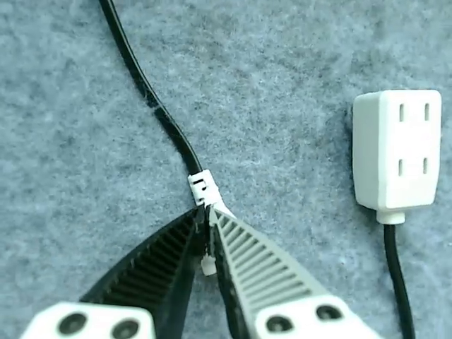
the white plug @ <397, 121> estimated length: 2.2 in
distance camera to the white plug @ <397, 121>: 4.9 in
